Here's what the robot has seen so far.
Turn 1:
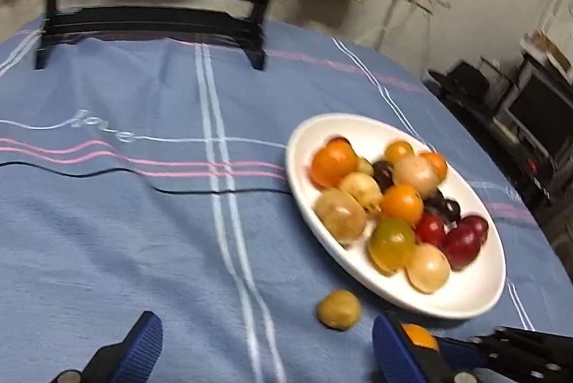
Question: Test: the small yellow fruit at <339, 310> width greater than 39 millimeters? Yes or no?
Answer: No

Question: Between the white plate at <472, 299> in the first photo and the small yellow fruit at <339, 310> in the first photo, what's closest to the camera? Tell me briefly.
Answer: Should be the small yellow fruit.

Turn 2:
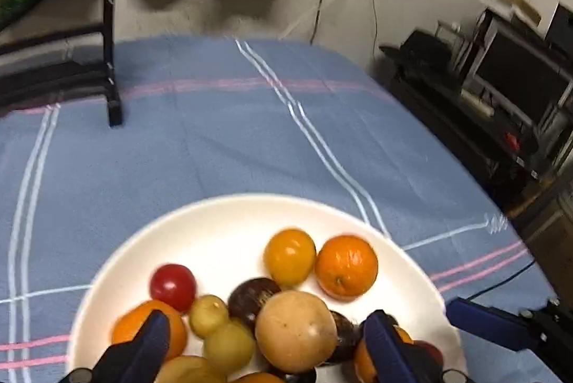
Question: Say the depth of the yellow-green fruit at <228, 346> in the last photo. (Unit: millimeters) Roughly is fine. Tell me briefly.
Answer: Somewhere near 173 millimeters.

